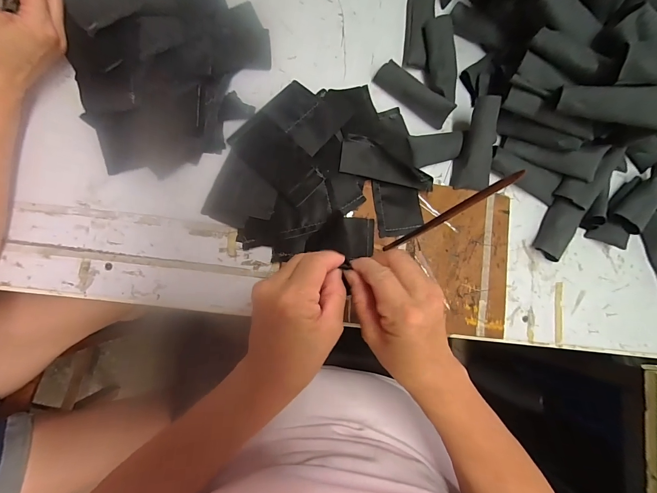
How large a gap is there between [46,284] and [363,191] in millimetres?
362

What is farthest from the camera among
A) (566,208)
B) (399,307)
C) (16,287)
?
(566,208)

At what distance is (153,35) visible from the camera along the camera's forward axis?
1.199 feet

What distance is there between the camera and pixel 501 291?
1.292 feet

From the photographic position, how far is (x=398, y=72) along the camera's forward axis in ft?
1.332

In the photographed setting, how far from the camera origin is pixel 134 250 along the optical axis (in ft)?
1.187

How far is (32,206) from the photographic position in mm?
353

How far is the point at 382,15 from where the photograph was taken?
434mm

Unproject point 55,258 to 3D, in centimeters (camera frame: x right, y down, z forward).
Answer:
(-29.6, 1.3, 35.0)

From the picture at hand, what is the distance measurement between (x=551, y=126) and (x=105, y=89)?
0.498 meters

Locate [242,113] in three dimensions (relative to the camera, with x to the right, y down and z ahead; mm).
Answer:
(-102, -158, 386)

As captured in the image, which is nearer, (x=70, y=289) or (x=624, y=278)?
(x=70, y=289)

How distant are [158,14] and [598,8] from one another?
49.7cm

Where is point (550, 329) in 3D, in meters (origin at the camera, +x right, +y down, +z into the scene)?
(0.278, 0.104, 0.406)

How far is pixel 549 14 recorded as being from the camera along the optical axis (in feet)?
1.157

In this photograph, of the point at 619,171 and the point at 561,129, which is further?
the point at 619,171

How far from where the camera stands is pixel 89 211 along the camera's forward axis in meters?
0.360

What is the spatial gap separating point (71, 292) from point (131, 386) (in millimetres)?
956

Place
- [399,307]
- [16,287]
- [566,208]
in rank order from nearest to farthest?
[399,307], [16,287], [566,208]

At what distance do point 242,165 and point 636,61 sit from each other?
399mm

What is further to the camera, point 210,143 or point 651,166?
point 651,166

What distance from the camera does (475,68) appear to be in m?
0.424

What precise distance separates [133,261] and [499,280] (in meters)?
0.428
